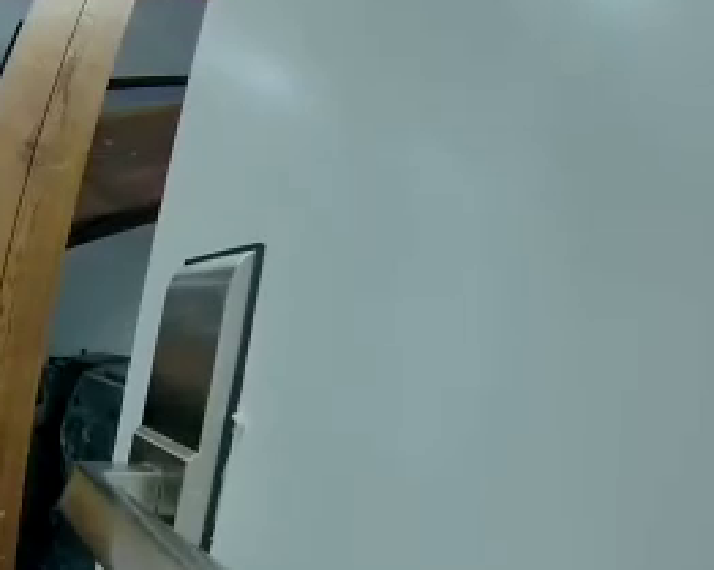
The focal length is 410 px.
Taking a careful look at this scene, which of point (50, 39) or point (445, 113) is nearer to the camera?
point (445, 113)

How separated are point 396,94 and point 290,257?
8.2 cm

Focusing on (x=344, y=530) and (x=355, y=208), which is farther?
(x=355, y=208)

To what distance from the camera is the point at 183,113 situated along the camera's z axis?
31.4 cm

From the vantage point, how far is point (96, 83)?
54.4 cm

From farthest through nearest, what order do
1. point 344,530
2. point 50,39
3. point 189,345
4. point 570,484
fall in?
point 50,39
point 189,345
point 344,530
point 570,484

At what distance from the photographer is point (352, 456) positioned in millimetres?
138

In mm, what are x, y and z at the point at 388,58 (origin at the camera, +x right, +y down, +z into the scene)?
(18, -98, 185)

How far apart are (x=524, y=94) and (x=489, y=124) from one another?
0.01 meters

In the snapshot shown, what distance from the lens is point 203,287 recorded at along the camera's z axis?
208mm

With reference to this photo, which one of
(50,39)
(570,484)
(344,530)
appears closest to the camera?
(570,484)

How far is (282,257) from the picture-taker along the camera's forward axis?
0.19m

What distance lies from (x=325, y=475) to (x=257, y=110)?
0.20 metres

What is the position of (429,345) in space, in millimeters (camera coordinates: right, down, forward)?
(23, 18, 136)

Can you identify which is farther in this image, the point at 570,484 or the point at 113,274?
the point at 113,274

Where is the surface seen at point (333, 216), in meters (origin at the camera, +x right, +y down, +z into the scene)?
(-0.009, -0.028, 0.179)

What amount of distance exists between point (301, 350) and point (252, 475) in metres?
0.06

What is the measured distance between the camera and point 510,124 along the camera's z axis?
5.57 inches

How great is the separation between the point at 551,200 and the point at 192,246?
0.20 metres

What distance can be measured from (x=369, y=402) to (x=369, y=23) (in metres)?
0.17

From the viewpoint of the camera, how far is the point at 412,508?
119 mm

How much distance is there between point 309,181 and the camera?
19.5 cm

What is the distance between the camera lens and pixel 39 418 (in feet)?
2.82
